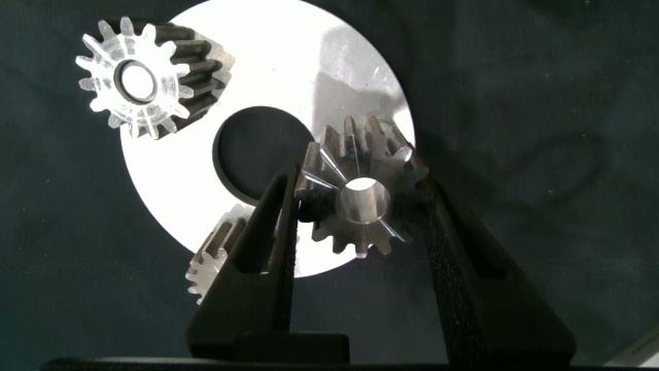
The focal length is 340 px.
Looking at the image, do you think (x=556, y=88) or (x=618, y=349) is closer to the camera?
(x=556, y=88)

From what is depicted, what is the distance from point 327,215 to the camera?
108 mm

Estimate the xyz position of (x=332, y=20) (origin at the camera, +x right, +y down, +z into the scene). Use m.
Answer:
(0.001, -0.064, 0.129)

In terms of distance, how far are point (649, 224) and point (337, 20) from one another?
0.186 metres

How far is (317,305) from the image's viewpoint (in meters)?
0.201

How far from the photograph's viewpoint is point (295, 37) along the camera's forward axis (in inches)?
5.18

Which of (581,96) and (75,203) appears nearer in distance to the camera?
(581,96)

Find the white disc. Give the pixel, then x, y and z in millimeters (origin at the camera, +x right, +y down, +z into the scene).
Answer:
[308,62], at (-9, -50, 136)

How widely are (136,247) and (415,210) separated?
0.533 ft

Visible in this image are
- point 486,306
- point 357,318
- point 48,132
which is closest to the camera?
point 486,306

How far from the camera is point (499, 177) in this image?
0.163 metres

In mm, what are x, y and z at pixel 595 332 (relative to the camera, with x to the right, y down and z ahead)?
(161, 89, 201)

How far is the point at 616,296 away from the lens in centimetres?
18.9

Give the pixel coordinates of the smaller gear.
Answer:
(359, 206)

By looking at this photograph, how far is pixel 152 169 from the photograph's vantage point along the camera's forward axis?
16.0cm

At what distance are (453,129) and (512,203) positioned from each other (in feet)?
0.170

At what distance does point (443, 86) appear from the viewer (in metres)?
0.146

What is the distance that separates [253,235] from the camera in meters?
0.088
